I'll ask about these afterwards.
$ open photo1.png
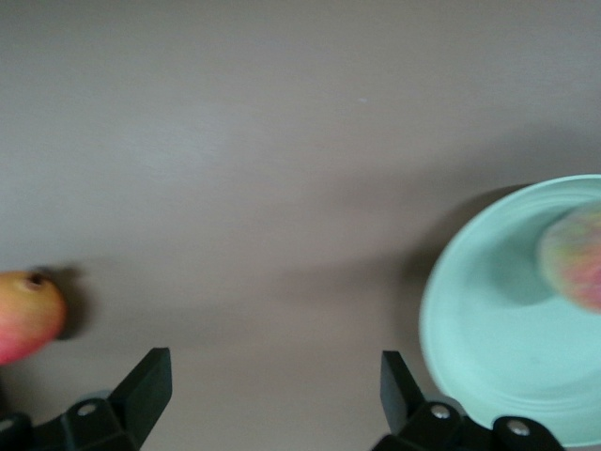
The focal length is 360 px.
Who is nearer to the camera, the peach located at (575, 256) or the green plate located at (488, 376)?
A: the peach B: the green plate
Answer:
A: the peach
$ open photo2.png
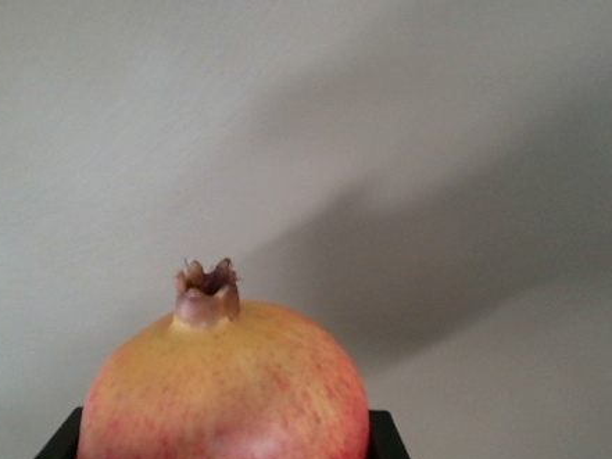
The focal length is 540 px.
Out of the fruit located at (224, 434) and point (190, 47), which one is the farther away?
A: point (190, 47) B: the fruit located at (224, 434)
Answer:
A: point (190, 47)
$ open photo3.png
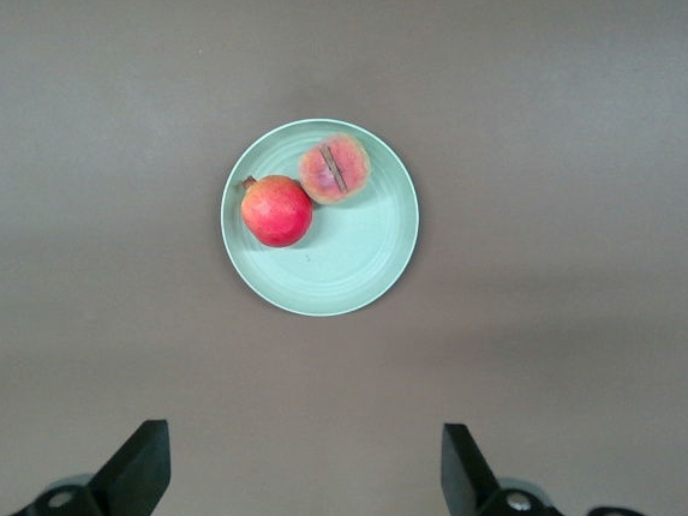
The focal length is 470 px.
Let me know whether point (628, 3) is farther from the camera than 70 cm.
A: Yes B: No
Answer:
B: No
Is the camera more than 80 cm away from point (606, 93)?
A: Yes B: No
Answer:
B: No
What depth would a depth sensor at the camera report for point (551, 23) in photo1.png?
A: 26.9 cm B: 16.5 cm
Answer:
A: 26.9 cm
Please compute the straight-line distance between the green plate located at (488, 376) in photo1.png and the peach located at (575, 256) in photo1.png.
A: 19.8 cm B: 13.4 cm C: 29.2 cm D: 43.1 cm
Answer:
B: 13.4 cm
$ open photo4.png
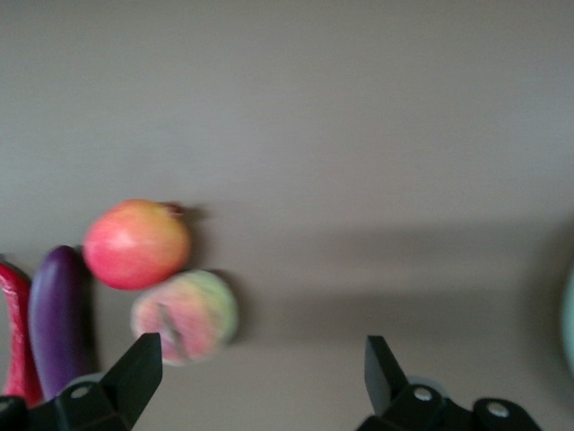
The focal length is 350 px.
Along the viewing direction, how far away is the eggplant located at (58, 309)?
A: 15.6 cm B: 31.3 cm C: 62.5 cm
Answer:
B: 31.3 cm
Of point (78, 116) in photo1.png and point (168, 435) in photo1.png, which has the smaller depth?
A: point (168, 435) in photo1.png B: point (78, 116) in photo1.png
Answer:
B: point (78, 116) in photo1.png
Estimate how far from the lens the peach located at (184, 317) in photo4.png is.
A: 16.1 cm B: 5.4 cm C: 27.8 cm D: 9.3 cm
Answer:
C: 27.8 cm
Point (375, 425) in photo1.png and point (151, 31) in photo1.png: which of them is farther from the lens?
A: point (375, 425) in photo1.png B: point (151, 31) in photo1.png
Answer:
A: point (375, 425) in photo1.png
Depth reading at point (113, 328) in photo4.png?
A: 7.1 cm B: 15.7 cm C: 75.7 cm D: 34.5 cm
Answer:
D: 34.5 cm
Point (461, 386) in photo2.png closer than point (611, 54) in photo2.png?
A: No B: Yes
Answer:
A: No
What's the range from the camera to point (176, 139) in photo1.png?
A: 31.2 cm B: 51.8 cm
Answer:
A: 31.2 cm
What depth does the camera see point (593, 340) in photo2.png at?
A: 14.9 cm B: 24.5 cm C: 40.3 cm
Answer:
B: 24.5 cm
